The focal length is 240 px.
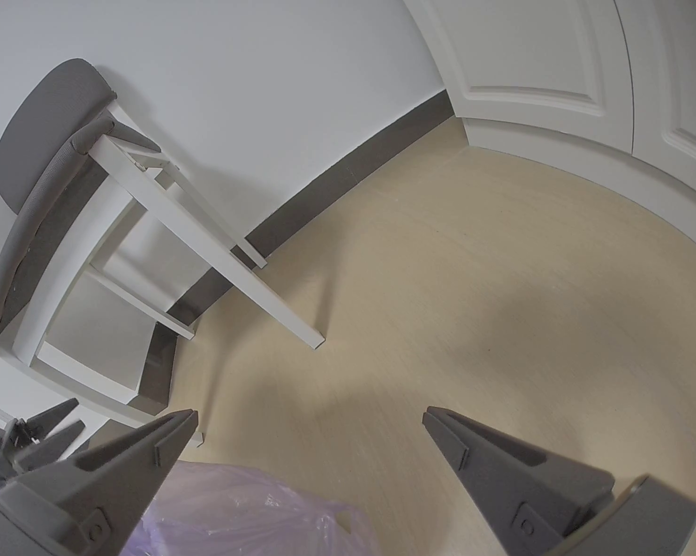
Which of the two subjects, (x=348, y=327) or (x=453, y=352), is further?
(x=348, y=327)

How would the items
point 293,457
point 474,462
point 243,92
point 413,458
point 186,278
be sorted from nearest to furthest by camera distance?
point 474,462, point 413,458, point 293,457, point 243,92, point 186,278

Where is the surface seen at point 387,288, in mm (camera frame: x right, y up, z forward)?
(69, -18, 423)

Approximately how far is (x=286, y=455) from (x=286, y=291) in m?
0.35

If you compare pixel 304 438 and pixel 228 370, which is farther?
pixel 228 370

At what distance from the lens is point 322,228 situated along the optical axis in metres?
0.66

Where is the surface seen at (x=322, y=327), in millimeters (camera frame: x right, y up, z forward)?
(-46, -89, 435)

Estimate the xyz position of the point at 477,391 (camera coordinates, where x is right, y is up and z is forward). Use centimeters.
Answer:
(15.8, -13.0, 25.7)

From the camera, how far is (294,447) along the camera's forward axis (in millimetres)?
304

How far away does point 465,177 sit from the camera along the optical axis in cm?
50.9

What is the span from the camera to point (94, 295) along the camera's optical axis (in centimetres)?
46.4

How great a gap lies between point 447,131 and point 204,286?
2.954ft

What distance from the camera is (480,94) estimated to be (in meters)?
0.42

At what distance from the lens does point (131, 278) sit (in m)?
0.55

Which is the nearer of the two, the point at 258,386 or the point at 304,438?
the point at 304,438

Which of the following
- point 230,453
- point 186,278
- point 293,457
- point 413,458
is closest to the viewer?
point 413,458

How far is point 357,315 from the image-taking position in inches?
16.36

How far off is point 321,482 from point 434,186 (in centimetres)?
60.4

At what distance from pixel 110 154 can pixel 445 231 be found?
499mm

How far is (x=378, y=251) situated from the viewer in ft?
1.62

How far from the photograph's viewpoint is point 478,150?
54.9 cm

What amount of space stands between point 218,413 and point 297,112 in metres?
0.74

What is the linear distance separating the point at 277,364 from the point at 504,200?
1.732 feet
